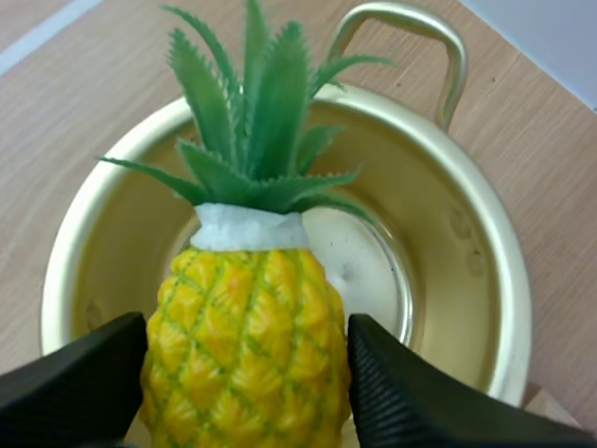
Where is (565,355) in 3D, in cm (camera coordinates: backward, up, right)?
(-20.1, -6.6, 13.3)

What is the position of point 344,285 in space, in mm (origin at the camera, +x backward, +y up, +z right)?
(-201, -31, 23)

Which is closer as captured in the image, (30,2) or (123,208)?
(123,208)

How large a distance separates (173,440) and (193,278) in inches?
1.45

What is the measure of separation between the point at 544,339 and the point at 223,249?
18.3cm

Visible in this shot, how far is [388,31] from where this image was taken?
240 mm

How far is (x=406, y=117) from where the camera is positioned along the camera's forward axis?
0.480ft

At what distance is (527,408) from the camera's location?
0.171 m

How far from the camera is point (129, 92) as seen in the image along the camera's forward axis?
22.7 centimetres

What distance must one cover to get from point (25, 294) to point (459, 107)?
0.254m

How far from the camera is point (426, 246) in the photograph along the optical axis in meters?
0.179

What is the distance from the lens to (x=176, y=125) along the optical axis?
14.7 centimetres

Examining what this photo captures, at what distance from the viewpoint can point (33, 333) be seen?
197mm

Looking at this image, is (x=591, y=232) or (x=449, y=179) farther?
(x=591, y=232)

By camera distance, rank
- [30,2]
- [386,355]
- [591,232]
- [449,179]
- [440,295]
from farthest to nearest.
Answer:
[30,2]
[591,232]
[440,295]
[449,179]
[386,355]

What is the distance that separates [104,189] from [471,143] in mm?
188

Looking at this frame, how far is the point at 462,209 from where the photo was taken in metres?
0.146

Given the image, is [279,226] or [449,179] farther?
[449,179]

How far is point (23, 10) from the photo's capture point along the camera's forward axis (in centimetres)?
23.7

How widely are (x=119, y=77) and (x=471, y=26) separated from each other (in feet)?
0.689

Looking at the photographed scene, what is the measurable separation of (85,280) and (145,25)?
16.9 centimetres

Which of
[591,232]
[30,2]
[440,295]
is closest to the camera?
[440,295]

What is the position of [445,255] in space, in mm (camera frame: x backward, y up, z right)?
(-167, -13, 61)
